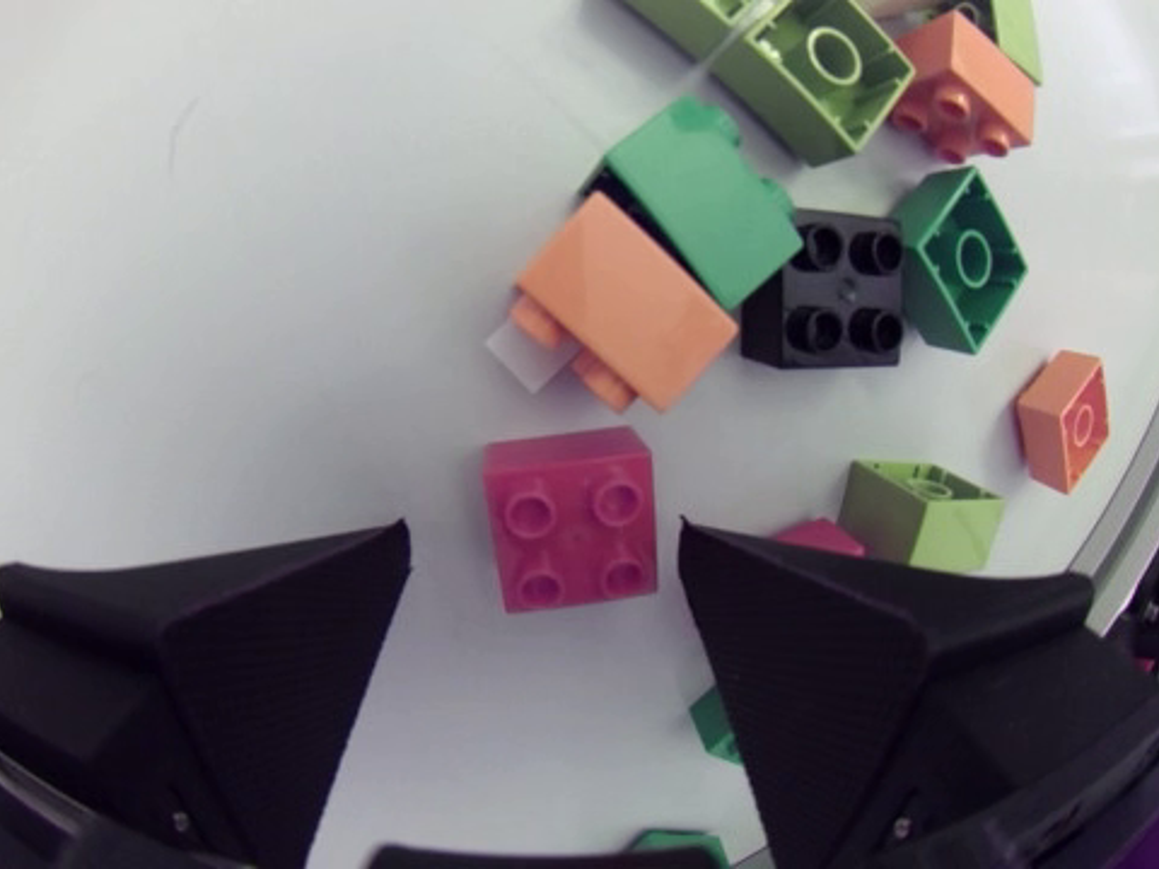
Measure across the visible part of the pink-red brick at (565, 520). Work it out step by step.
True size ≈ 3.1 cm
Opposite edges: (490, 530), (653, 509)
Size in the image = √((653 − 490)² + (530 − 509)²) = 164 px
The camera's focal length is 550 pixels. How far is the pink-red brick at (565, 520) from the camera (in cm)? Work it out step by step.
Distance from the camera = focal length × true size ÷ size in the image = 550 × 3.1 ÷ 164 = 10.4 cm
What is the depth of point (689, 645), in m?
0.131
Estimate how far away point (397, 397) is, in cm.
11.4
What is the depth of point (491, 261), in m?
0.109
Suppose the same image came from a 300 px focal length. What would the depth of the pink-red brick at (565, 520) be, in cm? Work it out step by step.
Distance from the camera = focal length × true size ÷ size in the image = 300 × 3.1 ÷ 164 = 5.7 cm
